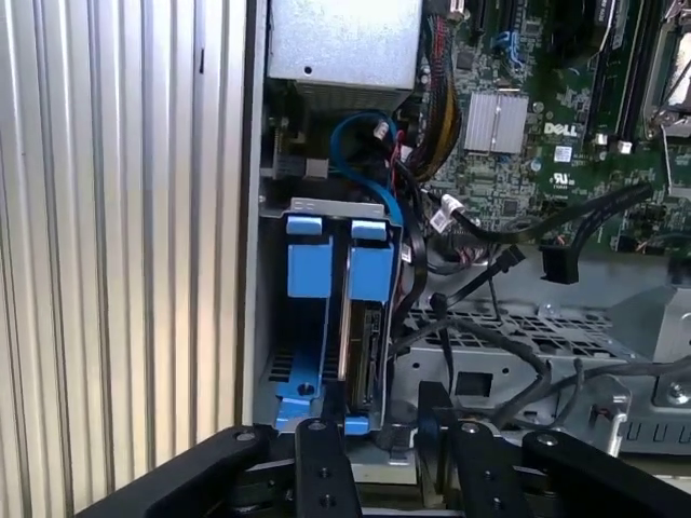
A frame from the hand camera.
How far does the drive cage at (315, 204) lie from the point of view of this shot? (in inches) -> About 7.9 in from the camera.
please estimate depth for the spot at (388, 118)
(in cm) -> Maybe 24.1 cm.
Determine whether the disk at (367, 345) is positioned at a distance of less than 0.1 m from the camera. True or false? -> False
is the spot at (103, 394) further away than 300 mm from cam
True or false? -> True
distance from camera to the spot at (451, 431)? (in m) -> Roughly 0.113 m.
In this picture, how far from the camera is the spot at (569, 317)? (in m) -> The depth is 0.369 m.
